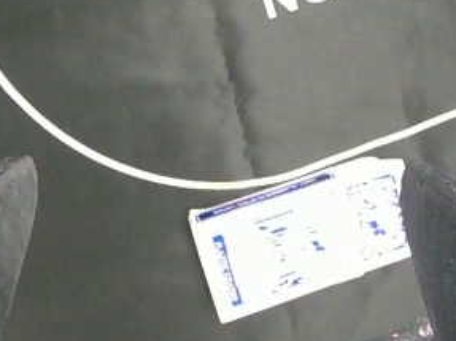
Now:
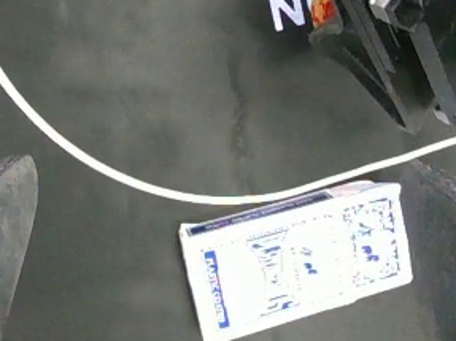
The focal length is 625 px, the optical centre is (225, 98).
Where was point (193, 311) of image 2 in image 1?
[207, 291]
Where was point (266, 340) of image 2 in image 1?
[281, 313]
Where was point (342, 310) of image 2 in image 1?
[353, 282]
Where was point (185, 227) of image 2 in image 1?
[193, 213]
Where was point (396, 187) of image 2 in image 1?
[400, 163]
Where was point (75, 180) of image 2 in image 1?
[85, 175]
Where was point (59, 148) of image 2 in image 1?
[67, 147]
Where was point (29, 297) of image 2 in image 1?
[53, 286]
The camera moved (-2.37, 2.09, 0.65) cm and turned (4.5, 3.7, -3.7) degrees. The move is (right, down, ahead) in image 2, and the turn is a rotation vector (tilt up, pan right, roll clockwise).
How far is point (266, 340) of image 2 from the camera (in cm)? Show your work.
Match in image 1: (281, 313)
Lens distortion: small
With the camera's turn undone = (281, 313) rotated by (-4.5, -3.7, 3.7) degrees = (226, 371)
Disparity in x = 226 − 266 = -40 px
Pixels from centre = 226 − 225 = 1 px
Depth = (focal length × move right − pixels from centre × move ahead) / disparity = (625 × (-2.37) − 1 × 0.65) / (-40) = (-1481.25 − 0.65) / (-40) = -1481.9 / (-40) = 37.0 cm
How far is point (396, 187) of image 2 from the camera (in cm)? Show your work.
Match in image 1: (400, 163)
Lens distortion: small
With the camera's turn undone = (400, 163) rotated by (-4.5, -3.7, 3.7) degrees = (353, 222)
Disparity in x = 353 − 396 = -43 px
Pixels from centre = 353 − 225 = 128 px
Depth = (focal length × move right − pixels from centre × move ahead) / disparity = (625 × (-2.37) − 128 × 0.65) / (-43) = (-1481.25 − 83.2) / (-43) = -1564.45 / (-43) = 36.4 cm
